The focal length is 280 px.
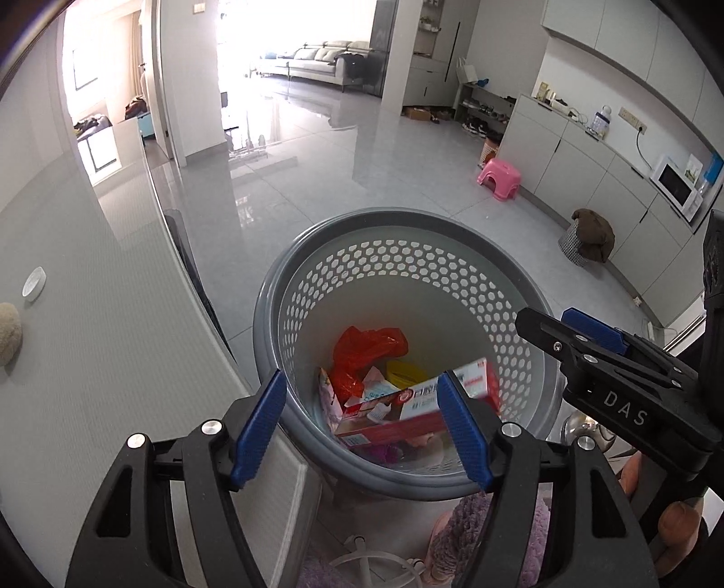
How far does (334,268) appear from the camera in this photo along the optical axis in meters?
0.260

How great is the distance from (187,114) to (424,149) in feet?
6.618

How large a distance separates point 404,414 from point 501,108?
4.001 meters

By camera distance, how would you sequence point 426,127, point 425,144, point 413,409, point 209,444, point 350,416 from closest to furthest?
1. point 209,444
2. point 413,409
3. point 350,416
4. point 425,144
5. point 426,127

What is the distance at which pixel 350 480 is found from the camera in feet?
0.416

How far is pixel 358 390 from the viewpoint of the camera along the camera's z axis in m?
0.367

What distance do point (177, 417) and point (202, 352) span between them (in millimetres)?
42

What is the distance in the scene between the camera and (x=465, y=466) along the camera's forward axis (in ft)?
0.238

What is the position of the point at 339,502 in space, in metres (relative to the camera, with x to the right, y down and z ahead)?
(-0.069, 0.567, 0.639)

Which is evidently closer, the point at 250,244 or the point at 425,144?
the point at 250,244

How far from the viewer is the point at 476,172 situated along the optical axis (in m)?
2.047

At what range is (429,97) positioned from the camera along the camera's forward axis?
2.831 meters

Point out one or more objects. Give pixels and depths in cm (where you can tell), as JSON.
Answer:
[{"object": "grey basket", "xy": [271, 316], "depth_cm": 17.7}, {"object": "crumpled red plastic bag", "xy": [366, 348], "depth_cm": 37.4}, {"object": "pale table", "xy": [91, 362]}]

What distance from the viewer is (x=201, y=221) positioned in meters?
1.282

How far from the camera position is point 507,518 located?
0.132 ft

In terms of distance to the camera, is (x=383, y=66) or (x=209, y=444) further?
(x=383, y=66)

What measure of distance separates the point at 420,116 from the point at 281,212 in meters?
2.538

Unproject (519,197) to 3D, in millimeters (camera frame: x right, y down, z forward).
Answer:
(1281, -866, 1906)
